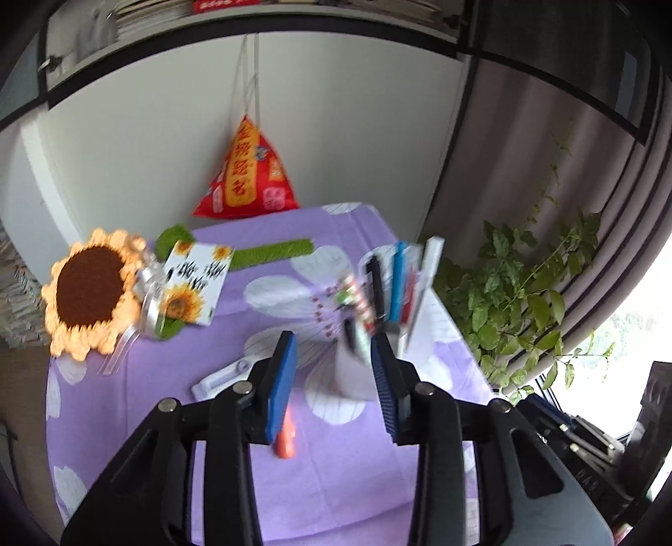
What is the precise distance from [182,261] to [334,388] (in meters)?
0.239

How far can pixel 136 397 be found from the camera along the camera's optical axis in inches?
7.67

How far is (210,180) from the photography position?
0.504 m

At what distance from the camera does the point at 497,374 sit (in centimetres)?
43.5

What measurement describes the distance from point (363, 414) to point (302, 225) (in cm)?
28.1

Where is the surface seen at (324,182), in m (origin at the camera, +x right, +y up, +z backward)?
(-0.034, 0.233, -0.629)

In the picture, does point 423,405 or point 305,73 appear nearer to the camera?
point 423,405

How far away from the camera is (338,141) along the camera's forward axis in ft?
1.818

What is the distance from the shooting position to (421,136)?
60.8cm

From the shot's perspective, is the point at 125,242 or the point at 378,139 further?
the point at 378,139

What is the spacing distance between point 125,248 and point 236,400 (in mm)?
338

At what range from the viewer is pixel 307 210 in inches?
16.44

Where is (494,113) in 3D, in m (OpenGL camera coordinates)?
(0.440, 0.451, -0.519)

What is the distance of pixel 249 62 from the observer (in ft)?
1.140

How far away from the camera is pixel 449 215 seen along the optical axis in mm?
828

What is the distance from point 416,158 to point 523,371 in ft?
2.020

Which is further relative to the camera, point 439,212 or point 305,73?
point 439,212
